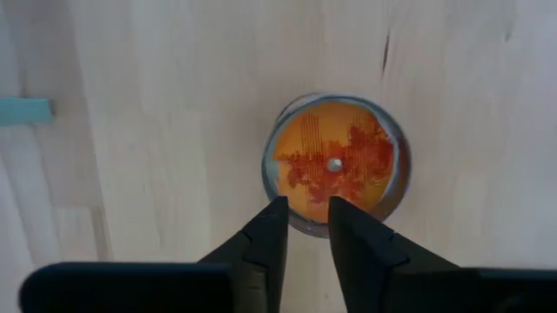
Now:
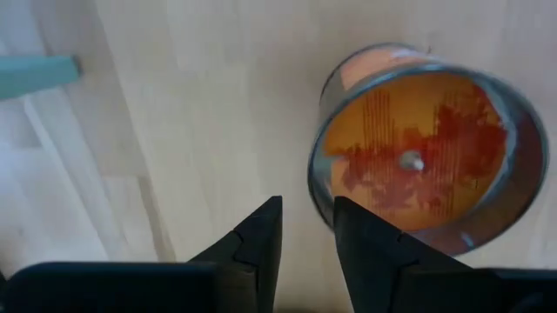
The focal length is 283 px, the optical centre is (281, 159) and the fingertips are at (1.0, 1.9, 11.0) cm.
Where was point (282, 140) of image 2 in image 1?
[228, 170]
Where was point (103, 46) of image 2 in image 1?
[79, 93]
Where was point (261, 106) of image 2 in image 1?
[212, 143]
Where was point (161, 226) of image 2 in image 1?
[108, 252]
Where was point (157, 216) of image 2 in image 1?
[106, 243]
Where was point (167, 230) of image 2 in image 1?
[113, 254]
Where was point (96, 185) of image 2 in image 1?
[45, 215]
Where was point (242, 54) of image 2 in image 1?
[199, 103]
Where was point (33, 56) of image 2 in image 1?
[7, 98]
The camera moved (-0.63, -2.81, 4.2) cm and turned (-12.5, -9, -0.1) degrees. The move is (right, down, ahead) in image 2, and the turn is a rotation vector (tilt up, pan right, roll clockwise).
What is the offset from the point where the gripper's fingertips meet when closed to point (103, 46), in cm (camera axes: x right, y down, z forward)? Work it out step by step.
Same point in image 1: (79, 93)
Lens distortion: small
With the camera's turn undone = (79, 93) rotated by (12.5, 9, 0.1) degrees = (128, 33)
Parallax in x = 128 - 103 = 25 px
Pixels from centre = 128 - 281 = -153 px
Depth = (focal length · move right - pixels from centre · move ahead) / parallax = (283 · (-0.63) - (-153) · 4.2) / 25 = (-178.29 - (-642.6)) / 25 = 464.31 / 25 = 18.6 cm
Right of the camera ≈ -11.9 cm
Down from the camera ≈ -7.5 cm
From the fingertips = (right, down, depth) - fingertips = (-11.9, -7.5, 18.6) - (1.0, 1.9, 11.0) = (-12.9, -9.4, 7.6) cm
If I closed now, would that point be between the fingertips? no
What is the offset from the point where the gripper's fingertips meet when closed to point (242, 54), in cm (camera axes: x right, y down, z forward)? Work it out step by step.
Same point in image 1: (199, 103)
Lens distortion: small
With the camera's turn undone = (199, 103) rotated by (12.5, 9, 0.1) degrees = (242, 38)
Parallax in y = 38 - 54 = -16 px
Pixels from centre = 38 - 159 = -121 px
Depth = (focal length · move down - pixels from centre · move ahead) / parallax = (283 · (-2.81) - (-121) · 4.2) / (-16) = (-795.23 - (-508.2)) / (-16) = -287.03 / (-16) = 17.9 cm
Right of the camera = (x - centre x) · depth / focal length = (242 - 281) · 17.9 / 283 = -2.5 cm
Down from the camera = (y - centre y) · depth / focal length = (54 - 159) · 17.9 / 283 = -6.6 cm
From the fingertips = (right, down, depth) - fingertips = (-2.5, -6.6, 17.9) - (1.0, 1.9, 11.0) = (-3.5, -8.5, 6.9) cm
If I closed now, would that point be between the fingertips? no
